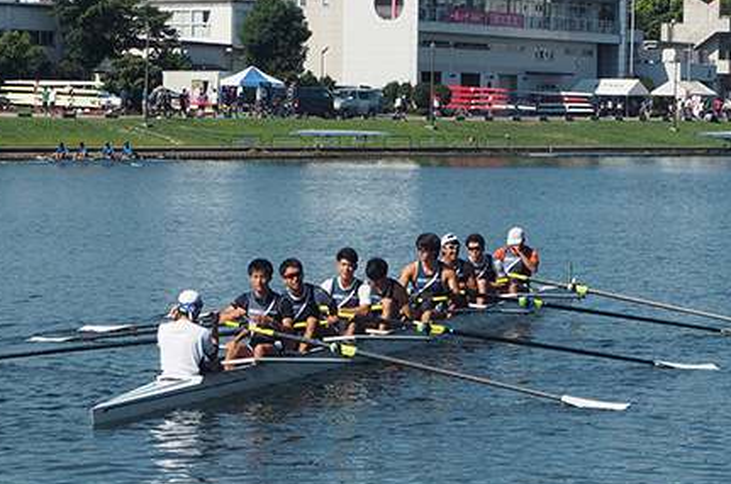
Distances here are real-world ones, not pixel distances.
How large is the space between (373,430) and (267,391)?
257 cm

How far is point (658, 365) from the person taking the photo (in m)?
25.6

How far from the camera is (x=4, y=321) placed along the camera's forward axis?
3011cm

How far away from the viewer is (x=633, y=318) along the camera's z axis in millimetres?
29414

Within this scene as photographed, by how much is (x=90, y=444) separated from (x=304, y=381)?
506 cm

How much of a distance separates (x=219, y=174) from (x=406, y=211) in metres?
19.9

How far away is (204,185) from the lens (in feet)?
227

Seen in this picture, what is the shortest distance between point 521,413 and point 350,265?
13.4ft

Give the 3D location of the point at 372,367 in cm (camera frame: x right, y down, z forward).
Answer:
(12, 218, 2536)

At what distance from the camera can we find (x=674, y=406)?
22.6 metres

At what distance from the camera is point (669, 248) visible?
48.6 m

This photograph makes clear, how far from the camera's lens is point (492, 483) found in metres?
17.9

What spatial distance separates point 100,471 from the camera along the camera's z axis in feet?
59.1

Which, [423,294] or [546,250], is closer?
[423,294]

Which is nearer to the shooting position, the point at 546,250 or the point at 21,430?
the point at 21,430

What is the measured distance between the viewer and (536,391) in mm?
22490

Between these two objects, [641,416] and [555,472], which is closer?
[555,472]

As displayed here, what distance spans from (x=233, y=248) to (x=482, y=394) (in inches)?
896

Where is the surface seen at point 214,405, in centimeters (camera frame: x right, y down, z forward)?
(-223, 241, 2151)

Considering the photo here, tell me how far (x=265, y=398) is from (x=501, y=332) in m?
9.00

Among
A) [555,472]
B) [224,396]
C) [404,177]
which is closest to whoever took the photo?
[555,472]

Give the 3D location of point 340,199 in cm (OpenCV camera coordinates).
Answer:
(-112, -186, 6419)

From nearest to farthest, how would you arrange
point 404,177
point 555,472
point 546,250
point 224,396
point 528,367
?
point 555,472, point 224,396, point 528,367, point 546,250, point 404,177
